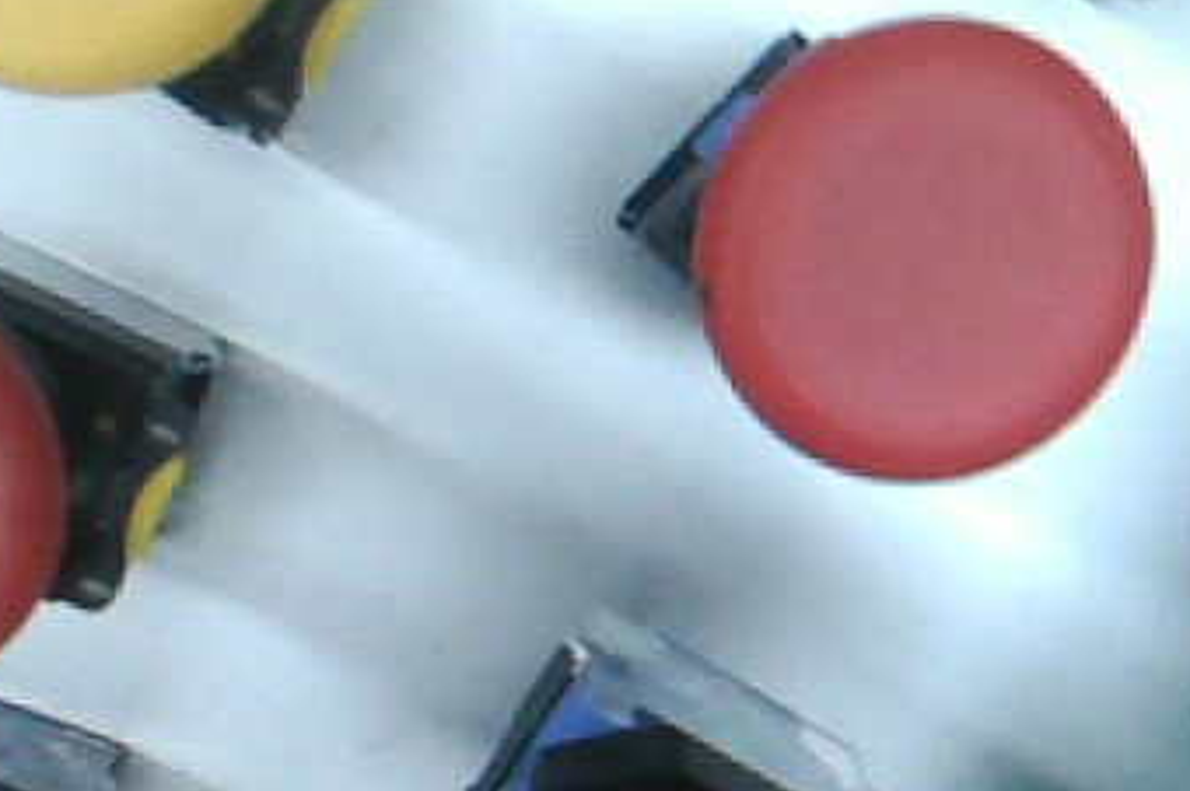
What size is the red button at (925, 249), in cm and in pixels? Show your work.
Physical size ≈ 3.7 cm
Edge pixels: (805, 450), (1045, 51)
Size in the image = √((1045 - 805)² + (450 - 51)²) = 466 px
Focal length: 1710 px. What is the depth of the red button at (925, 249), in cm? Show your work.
Distance from the camera = focal length · physical size / size in the image = 1710 · 3.7 / 466 = 13.6 cm
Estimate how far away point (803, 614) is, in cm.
22.7
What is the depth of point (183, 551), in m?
0.22
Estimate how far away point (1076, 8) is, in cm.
21.1
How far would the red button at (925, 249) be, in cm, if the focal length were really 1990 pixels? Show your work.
Distance from the camera = focal length · physical size / size in the image = 1990 · 3.7 / 466 = 15.8 cm
